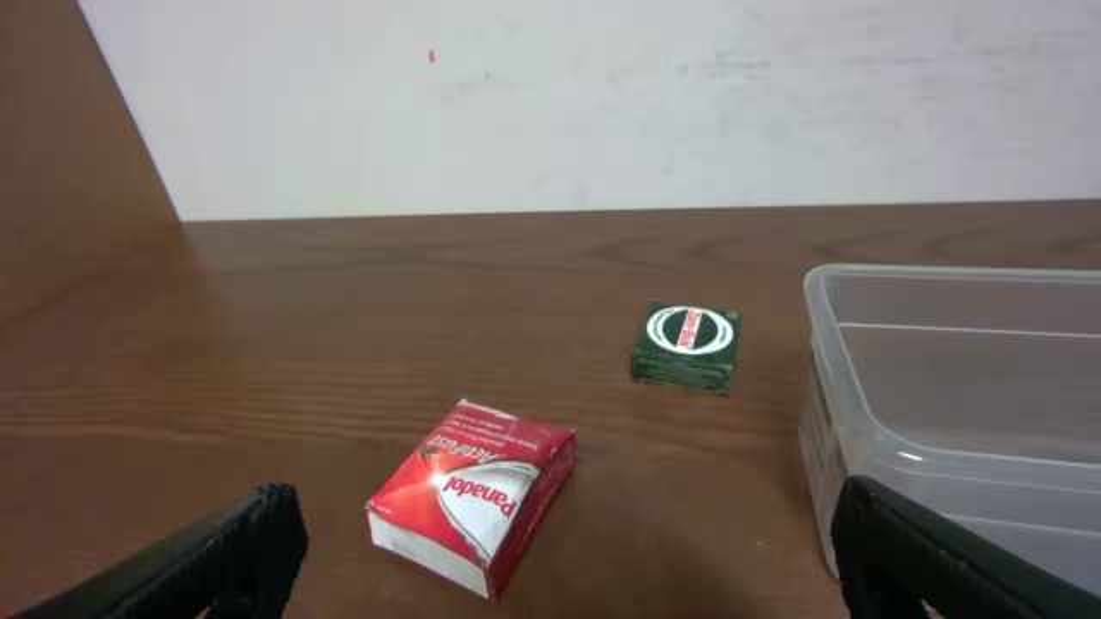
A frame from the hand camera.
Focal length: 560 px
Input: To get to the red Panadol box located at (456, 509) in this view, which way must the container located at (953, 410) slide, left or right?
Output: left
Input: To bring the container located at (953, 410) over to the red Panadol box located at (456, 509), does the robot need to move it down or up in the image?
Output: down
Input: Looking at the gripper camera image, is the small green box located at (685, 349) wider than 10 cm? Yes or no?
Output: No.
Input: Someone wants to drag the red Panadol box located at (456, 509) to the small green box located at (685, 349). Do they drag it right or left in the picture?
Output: right
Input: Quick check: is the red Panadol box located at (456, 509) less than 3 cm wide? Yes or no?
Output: No.
